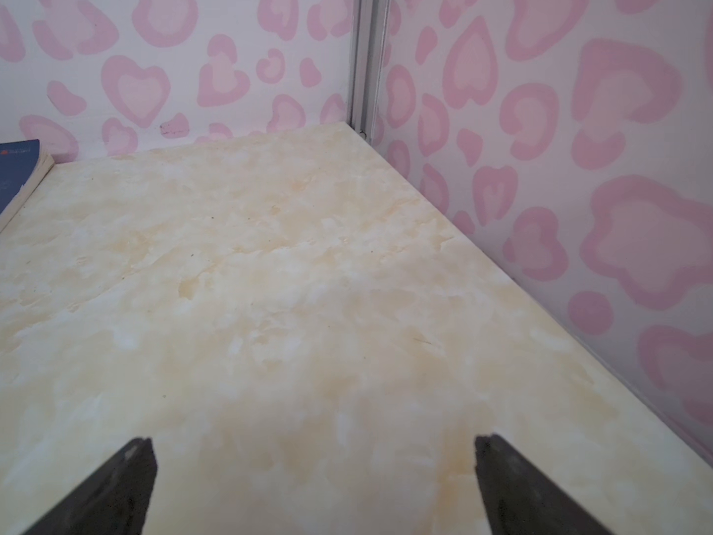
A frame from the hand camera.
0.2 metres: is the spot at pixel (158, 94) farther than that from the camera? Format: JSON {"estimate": true}
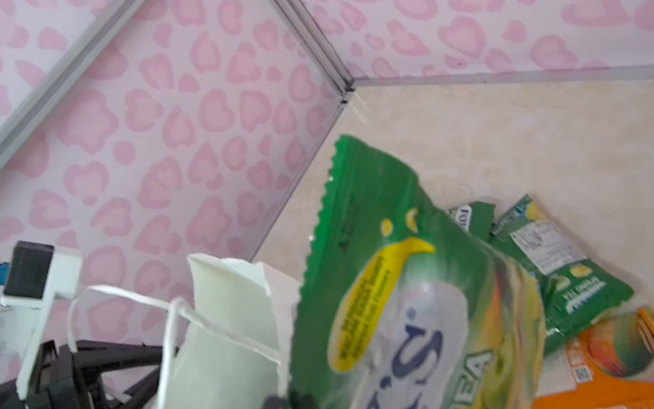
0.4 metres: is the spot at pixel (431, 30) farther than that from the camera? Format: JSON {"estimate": true}
